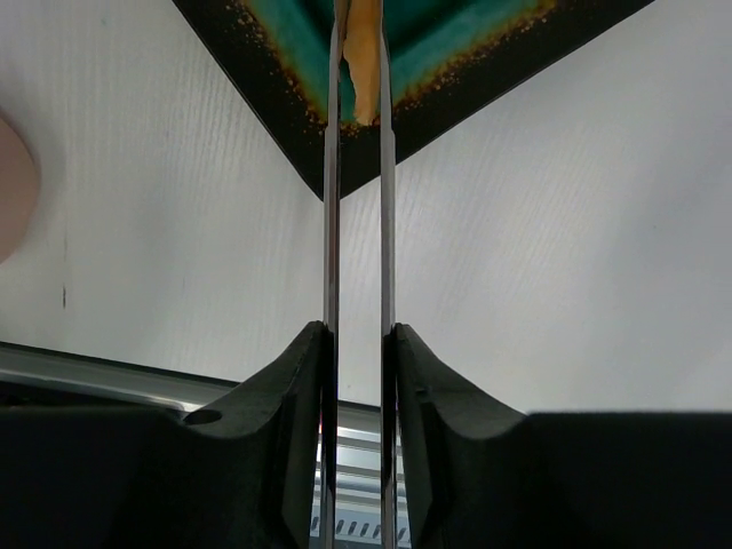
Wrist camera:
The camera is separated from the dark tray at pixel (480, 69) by 20.2 centimeters.
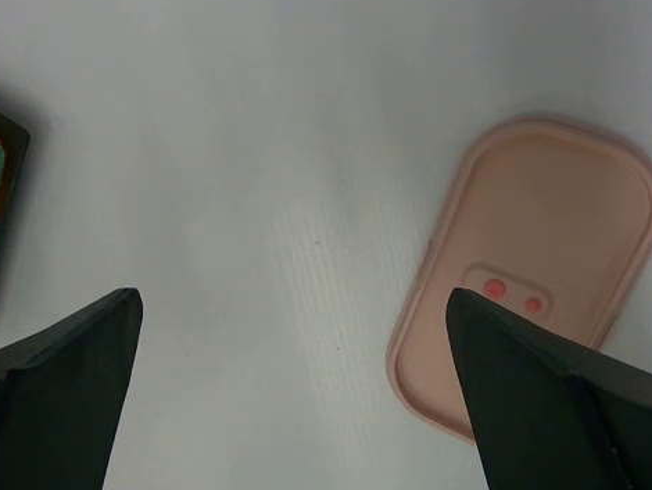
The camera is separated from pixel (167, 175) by 36.5 centimeters.
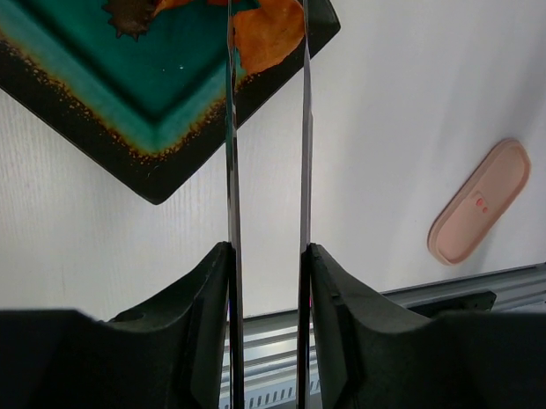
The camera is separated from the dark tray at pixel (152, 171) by 26.1 centimeters.
